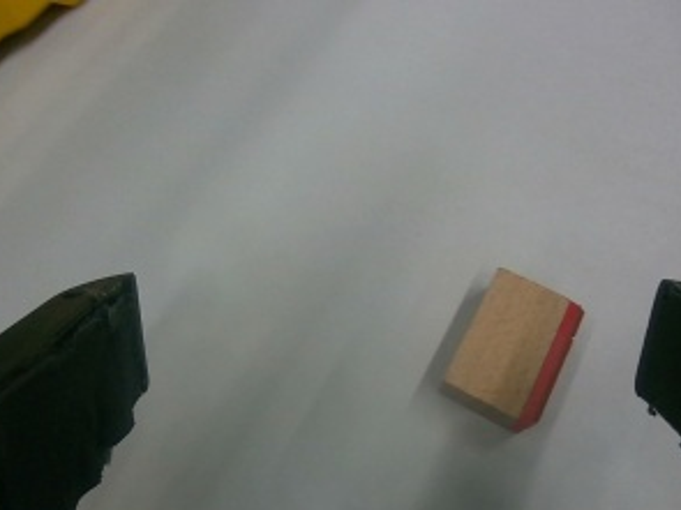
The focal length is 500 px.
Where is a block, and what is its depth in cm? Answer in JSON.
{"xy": [502, 375], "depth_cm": 12.3}
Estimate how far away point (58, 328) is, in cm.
6.9
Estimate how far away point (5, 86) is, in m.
0.197
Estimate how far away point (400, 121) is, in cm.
17.5
